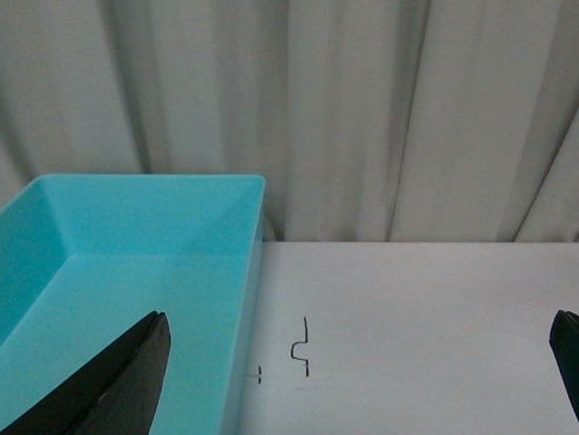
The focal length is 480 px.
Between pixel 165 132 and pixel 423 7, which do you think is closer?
pixel 423 7

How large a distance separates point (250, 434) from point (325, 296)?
0.17m

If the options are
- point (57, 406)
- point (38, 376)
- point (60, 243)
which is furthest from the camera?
point (60, 243)

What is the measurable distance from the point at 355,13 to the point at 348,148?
13.5 centimetres

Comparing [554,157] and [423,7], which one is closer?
[423,7]

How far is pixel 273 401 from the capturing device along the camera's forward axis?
1.260 feet

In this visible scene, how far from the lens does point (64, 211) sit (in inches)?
20.58

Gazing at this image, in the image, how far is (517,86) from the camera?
0.44 meters

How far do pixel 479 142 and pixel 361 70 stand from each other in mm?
146

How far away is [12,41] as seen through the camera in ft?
1.47

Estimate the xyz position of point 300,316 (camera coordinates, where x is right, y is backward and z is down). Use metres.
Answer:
(0.011, -0.465, 0.097)

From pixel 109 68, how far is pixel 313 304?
0.979 ft

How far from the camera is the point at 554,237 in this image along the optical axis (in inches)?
22.44

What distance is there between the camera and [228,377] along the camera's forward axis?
0.29m

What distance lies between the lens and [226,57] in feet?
1.46

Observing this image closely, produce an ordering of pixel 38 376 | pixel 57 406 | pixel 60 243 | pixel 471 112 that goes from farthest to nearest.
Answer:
pixel 60 243 > pixel 471 112 > pixel 38 376 > pixel 57 406

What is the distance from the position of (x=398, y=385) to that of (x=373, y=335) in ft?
0.19

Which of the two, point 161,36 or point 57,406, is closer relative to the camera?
point 57,406

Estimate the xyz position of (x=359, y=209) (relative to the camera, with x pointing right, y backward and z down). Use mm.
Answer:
(81, -547, -10)

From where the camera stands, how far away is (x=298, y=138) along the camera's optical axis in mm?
487

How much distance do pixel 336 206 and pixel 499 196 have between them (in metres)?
0.18

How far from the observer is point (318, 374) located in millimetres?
407

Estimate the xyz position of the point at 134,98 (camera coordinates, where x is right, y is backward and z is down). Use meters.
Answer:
(-0.155, -0.482, -0.119)
